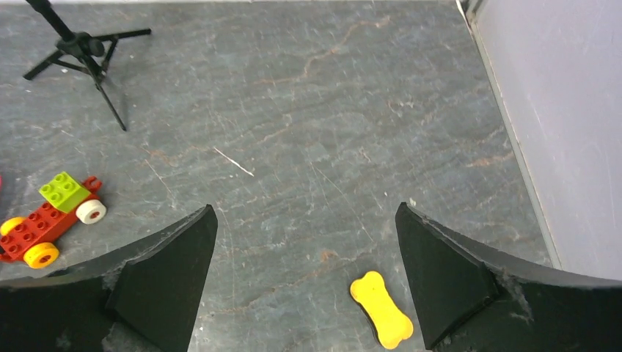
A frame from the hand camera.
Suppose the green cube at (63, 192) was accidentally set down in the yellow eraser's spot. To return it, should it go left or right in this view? left
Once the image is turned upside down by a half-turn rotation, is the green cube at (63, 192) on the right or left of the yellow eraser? right
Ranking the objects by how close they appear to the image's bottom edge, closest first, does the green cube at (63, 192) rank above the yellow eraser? no
